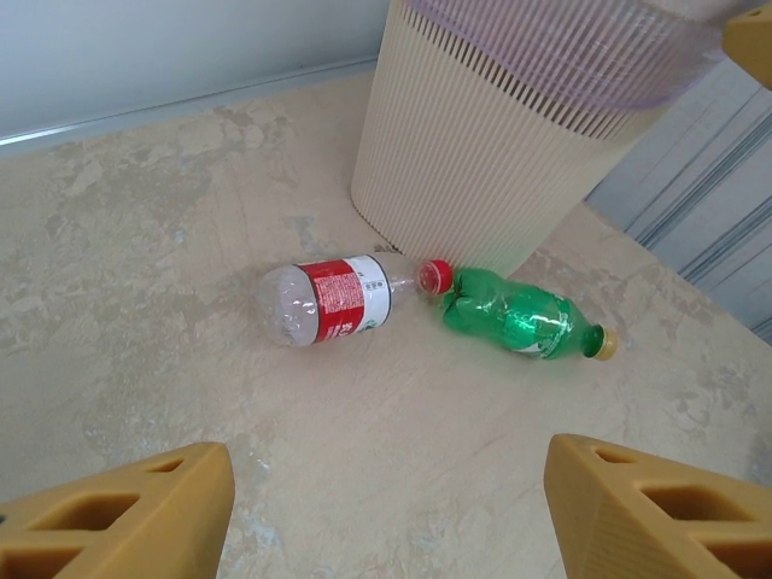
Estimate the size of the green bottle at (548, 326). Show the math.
True size ~ 15.9 cm
Edges: (449, 293), (615, 349)
Apparent size = sqrt((615 - 449)**2 + (349 - 293)**2) = 175 px
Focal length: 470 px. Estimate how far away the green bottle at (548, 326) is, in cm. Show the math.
Depth = focal length * true size / apparent size = 470 * 15.9 / 175 = 42.7 cm
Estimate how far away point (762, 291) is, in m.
0.608
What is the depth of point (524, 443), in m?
0.388
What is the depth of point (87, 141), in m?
0.456
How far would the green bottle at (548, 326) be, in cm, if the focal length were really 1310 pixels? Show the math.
Depth = focal length * true size / apparent size = 1310 * 15.9 / 175 = 119.0 cm
